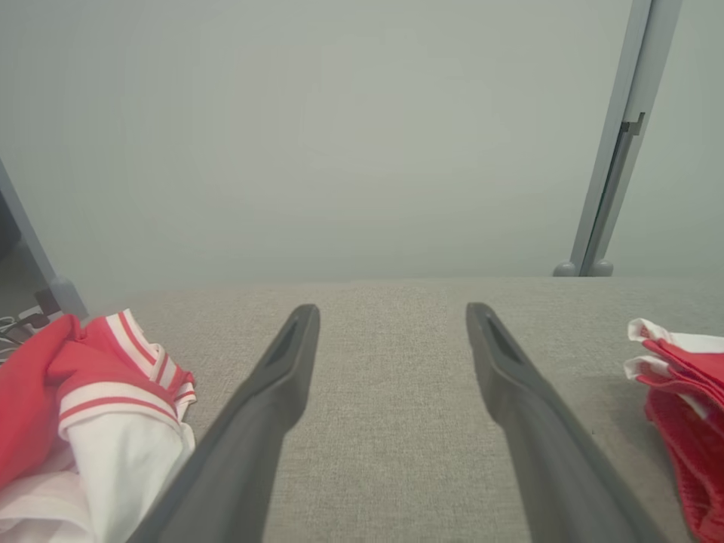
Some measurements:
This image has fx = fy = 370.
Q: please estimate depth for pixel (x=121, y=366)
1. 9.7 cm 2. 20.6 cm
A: 2
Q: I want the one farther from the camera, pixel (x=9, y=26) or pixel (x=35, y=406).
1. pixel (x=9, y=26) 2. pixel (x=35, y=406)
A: 1
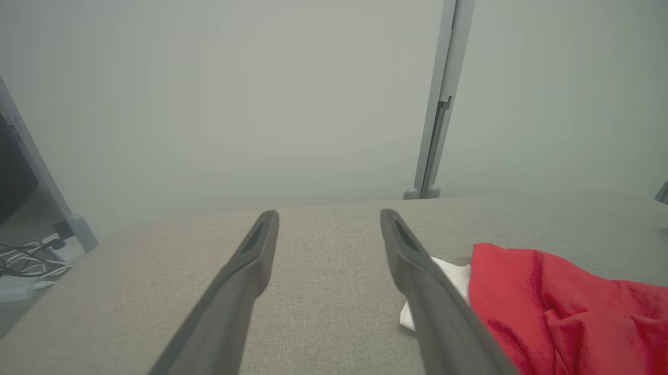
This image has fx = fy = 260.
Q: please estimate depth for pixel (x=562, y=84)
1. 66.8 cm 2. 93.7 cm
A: 1
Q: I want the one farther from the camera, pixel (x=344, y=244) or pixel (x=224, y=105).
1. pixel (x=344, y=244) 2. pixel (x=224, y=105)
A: 2
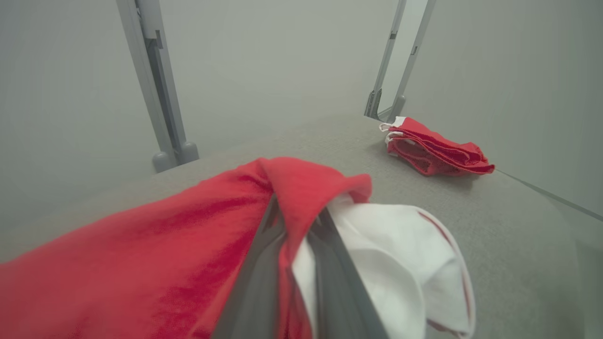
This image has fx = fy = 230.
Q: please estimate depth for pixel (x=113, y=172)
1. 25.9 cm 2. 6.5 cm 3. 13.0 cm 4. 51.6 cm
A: 4
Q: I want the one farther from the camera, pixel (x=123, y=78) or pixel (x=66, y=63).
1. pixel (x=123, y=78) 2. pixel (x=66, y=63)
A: 1
